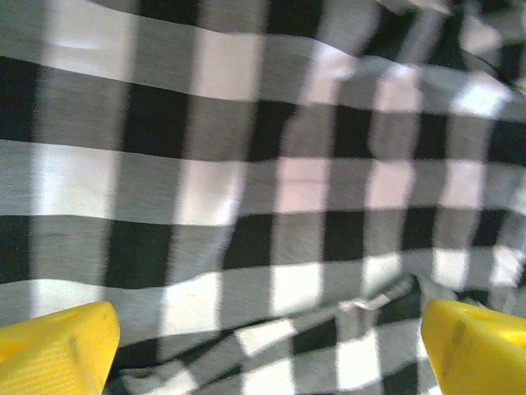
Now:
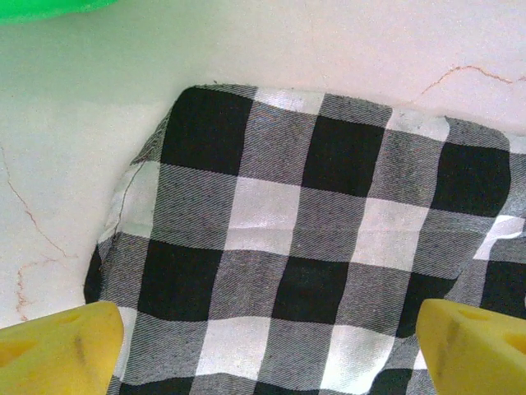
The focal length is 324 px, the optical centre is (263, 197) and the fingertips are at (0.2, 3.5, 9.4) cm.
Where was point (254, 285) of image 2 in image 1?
[90, 114]
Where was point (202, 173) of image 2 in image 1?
out of view
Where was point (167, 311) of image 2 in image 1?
out of view
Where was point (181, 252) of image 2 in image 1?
out of view
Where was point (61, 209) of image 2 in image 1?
out of view
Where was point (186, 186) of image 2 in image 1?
out of view
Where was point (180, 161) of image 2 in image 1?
out of view
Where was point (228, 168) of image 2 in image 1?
out of view
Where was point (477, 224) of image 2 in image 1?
[305, 48]
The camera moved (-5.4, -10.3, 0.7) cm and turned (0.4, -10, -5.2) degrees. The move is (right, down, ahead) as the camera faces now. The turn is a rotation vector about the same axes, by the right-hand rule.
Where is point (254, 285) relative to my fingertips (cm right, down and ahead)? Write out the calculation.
In image 1: (90, 114)
Lens distortion: small
Corrected for the turn = (90, 114) rotated by (-0.4, 10, 5.2) degrees = (165, 110)
Disparity in y = 110 - 285 = -175 px
Pixels from centre = 110 - 197 = -87 px
Depth = (focal length * move down - pixels from centre * move ahead) / disparity = (324 * (-10.3) - (-87) * 0.7) / (-175) = (-3337.2 - (-60.9)) / (-175) = -3276.3 / (-175) = 18.7 cm
Right of the camera = (x - centre x) * depth / focal length = (254 - 263) * 18.7 / 324 = -0.5 cm
Down from the camera = (y - centre y) * depth / focal length = (285 - 197) * 18.7 / 324 = 5.1 cm
Offset = (right, down, depth) - fingertips = (-0.5, 5.1, 18.7) - (0.2, 3.5, 9.4) = (-0.7, 1.6, 9.3) cm
Between the fingers? no
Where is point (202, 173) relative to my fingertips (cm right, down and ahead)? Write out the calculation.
In image 1: out of view, so can't triangulate
Depth by eye ≈ 16.6 cm
Right of the camera = (x - centre x) * depth / focal length = (202 - 263) * 16.6 / 324 = -3.1 cm
Down from the camera = (y - centre y) * depth / focal length = (173 - 197) * 16.6 / 324 = -1.2 cm
Offset = (right, down, depth) - fingertips = (-3.1, -1.2, 16.6) - (0.2, 3.5, 9.4) = (-3.3, -4.7, 7.2) cm
Between the fingers? no
